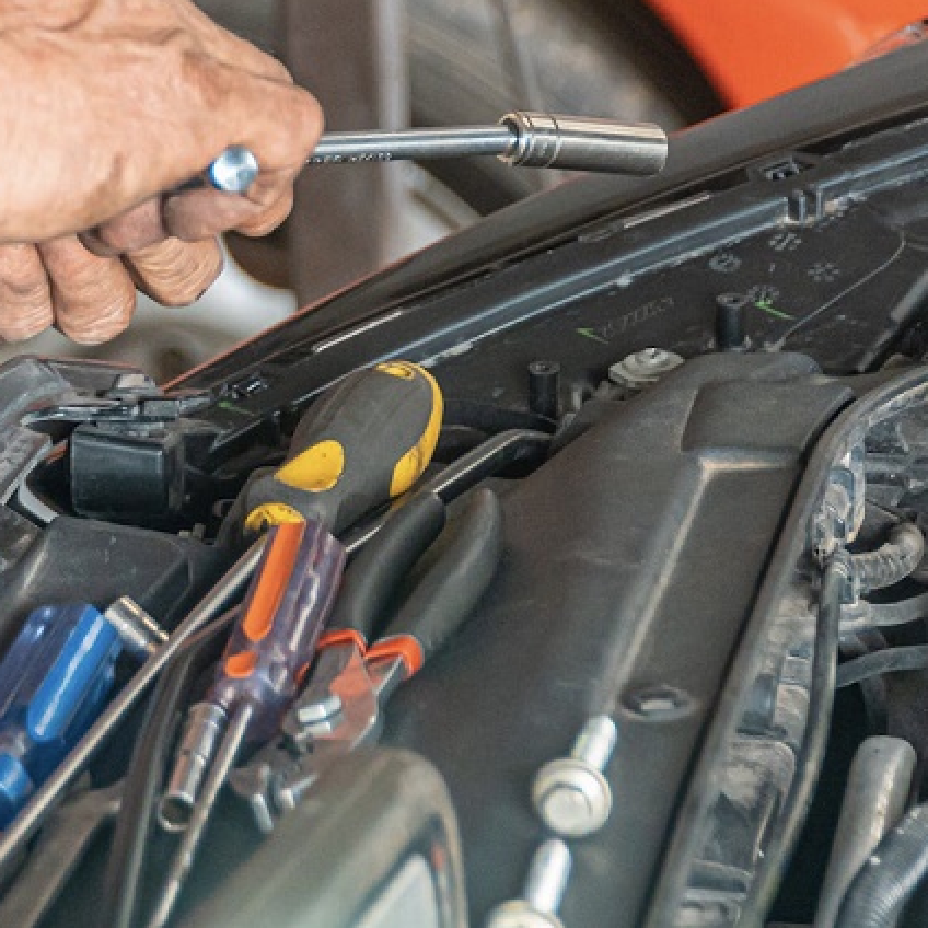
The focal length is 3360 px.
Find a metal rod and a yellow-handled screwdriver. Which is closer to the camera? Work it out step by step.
Metal rod: pixel (97, 738), depth ≈ 110.3 cm
Yellow-handled screwdriver: pixel (351, 451), depth ≈ 125.1 cm
Depths: 110.3 < 125.1
Answer: metal rod
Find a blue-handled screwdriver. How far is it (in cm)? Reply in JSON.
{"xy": [1, 767], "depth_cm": 110.3}
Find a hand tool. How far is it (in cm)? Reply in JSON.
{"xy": [478, 143], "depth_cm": 129.3}
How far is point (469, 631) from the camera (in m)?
1.151
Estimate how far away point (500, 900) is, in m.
1.038
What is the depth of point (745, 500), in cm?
120.2
